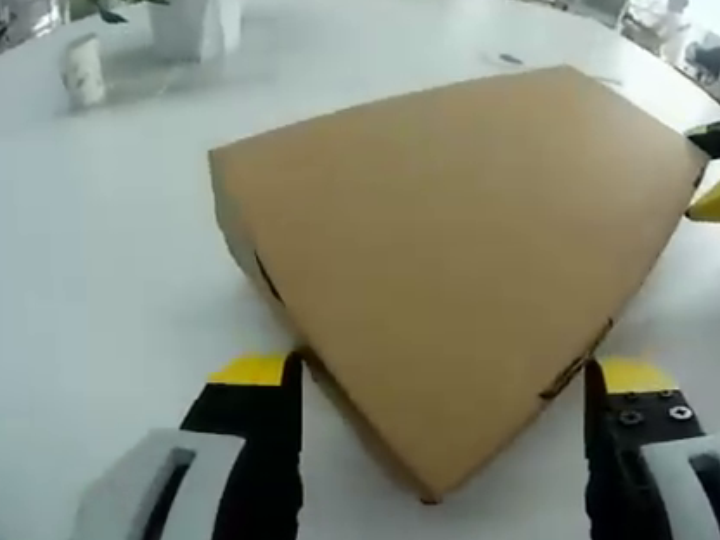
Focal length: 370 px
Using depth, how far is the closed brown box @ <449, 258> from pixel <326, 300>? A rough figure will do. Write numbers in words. Four centimetres.
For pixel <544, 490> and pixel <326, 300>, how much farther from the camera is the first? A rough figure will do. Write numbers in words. Three centimetres.
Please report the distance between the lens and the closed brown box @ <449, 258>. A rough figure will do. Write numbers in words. Twelve centimetres.
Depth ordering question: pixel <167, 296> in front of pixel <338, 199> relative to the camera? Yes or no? No.
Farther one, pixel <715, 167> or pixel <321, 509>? Pixel <715, 167>.
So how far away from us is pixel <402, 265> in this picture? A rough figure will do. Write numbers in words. Twelve centimetres.
